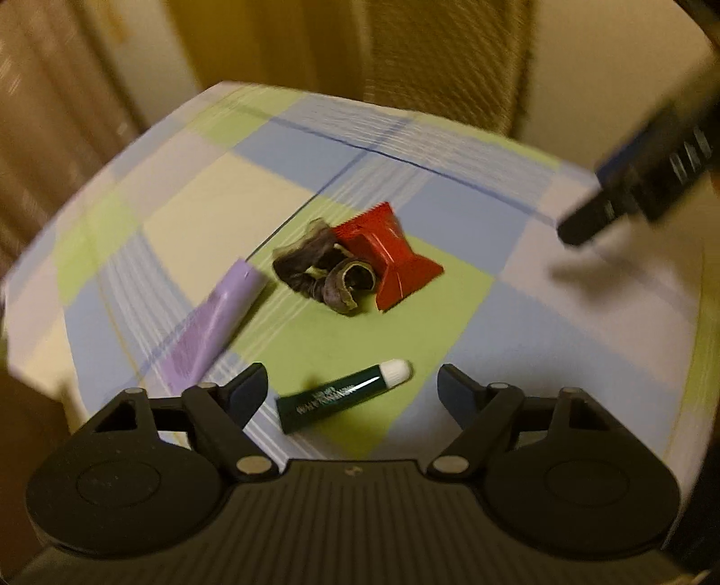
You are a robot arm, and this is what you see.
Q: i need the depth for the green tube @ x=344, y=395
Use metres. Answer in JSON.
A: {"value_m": 0.179}
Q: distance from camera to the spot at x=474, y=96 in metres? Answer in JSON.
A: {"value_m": 0.633}
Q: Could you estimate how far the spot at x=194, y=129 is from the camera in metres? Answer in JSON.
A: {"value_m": 0.437}
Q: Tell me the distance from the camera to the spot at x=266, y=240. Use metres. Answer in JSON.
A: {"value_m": 0.272}
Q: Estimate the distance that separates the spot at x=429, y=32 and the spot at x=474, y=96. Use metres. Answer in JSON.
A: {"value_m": 0.186}
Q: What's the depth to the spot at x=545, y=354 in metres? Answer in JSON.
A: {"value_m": 0.178}
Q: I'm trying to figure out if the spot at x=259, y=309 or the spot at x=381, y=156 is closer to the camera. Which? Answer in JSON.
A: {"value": "spot at x=259, y=309"}
